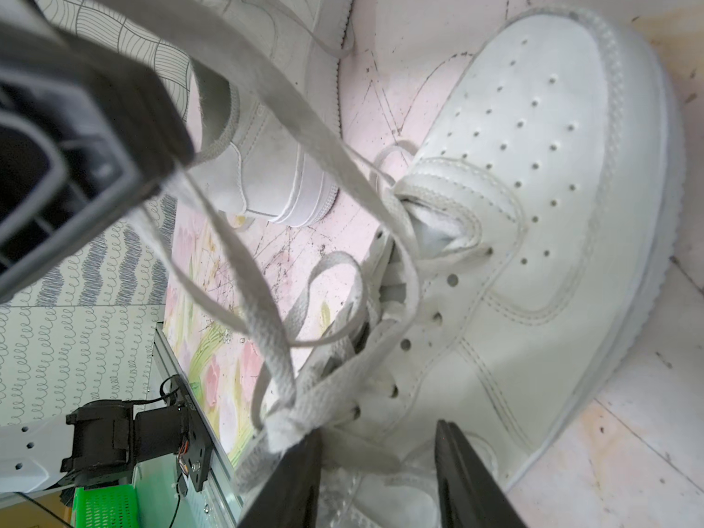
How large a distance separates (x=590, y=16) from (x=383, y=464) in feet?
0.478

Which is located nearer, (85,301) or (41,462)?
(41,462)

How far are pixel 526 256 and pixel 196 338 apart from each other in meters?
0.532

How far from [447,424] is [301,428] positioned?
0.041 meters

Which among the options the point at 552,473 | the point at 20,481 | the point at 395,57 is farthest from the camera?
the point at 20,481

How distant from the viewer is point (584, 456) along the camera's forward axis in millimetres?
124

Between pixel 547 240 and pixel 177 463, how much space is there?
0.633 m

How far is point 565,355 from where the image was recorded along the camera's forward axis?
98 mm

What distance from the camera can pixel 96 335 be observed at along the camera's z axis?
0.679 meters

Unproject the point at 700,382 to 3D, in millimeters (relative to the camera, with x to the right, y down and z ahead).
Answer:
(121, 38, 99)

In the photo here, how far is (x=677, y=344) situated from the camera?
0.104 metres

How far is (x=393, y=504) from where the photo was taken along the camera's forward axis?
10.1 centimetres

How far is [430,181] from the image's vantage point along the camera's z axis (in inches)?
4.29

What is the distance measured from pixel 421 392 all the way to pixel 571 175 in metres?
0.078

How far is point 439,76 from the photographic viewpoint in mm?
190

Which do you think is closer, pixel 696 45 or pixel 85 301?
pixel 696 45

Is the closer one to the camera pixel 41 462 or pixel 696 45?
pixel 696 45

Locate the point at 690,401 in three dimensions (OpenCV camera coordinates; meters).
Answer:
(0.119, 0.045, 0.101)

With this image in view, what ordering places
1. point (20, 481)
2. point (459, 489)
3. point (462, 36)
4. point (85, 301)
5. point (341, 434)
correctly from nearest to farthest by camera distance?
point (459, 489), point (341, 434), point (462, 36), point (20, 481), point (85, 301)

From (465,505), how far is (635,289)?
0.268ft

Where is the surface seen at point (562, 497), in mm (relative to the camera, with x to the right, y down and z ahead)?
(91, 94, 129)

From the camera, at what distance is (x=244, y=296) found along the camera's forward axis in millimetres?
69

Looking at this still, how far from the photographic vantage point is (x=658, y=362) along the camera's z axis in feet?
0.353
